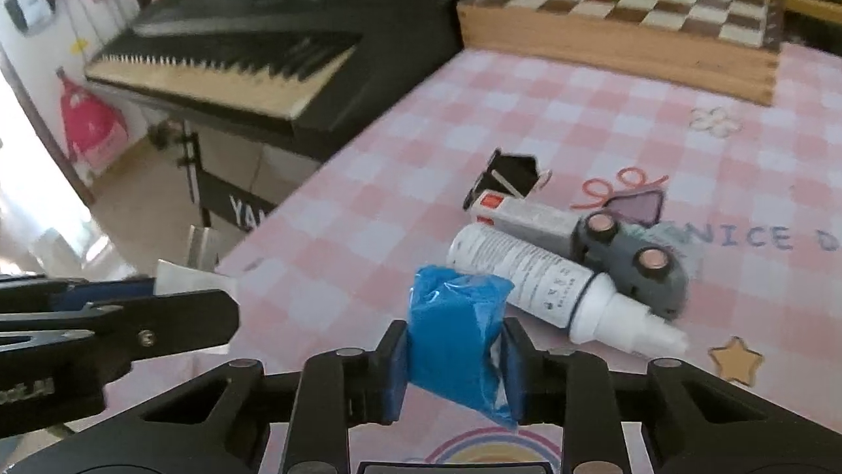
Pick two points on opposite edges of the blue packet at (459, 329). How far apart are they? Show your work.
Real span ≈ 3.7 cm
Opposite edges: (459, 272), (461, 405)
Apparent span = √((461 − 459)² + (405 − 272)²) = 133 px
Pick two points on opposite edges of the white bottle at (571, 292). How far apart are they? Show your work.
Real span ≈ 2.7 cm
Opposite edges: (552, 323), (586, 268)
Apparent span = √((586 − 552)² + (323 − 268)²) = 65 px
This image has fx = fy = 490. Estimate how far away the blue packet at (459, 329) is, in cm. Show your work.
Distance from the camera = focal length × real span / apparent span = 490 × 3.7 / 133 = 13.6 cm
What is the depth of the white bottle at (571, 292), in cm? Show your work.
Distance from the camera = focal length × real span / apparent span = 490 × 2.7 / 65 = 20.4 cm
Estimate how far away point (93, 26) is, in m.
1.648
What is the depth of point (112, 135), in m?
1.814
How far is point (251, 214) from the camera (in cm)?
99.9
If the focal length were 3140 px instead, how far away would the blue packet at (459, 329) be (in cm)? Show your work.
Distance from the camera = focal length × real span / apparent span = 3140 × 3.7 / 133 = 87.4 cm
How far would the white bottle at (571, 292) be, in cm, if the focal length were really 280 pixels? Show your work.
Distance from the camera = focal length × real span / apparent span = 280 × 2.7 / 65 = 11.6 cm
